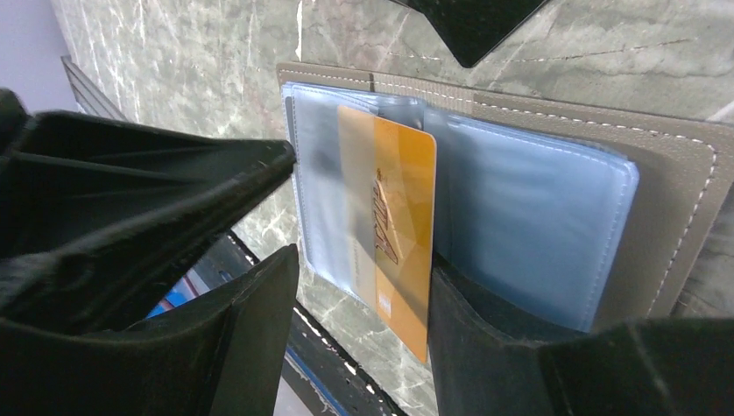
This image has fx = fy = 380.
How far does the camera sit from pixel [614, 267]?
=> Looks like 0.102 meters.
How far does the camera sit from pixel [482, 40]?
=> Looks like 0.103 meters.
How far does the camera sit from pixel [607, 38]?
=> Looks like 0.084 meters.
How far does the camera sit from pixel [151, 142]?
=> Looks like 0.136 meters.
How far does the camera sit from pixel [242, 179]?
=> Looks like 0.128 meters.
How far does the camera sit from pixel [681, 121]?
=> Looks like 0.080 meters.
